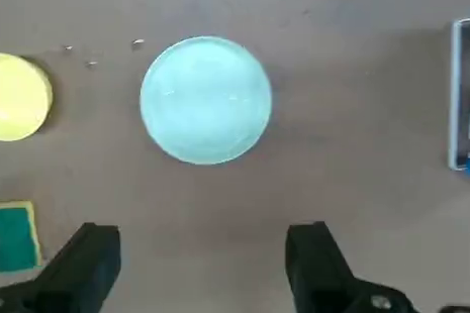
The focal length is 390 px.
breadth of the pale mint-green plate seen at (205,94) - 184 millimetres
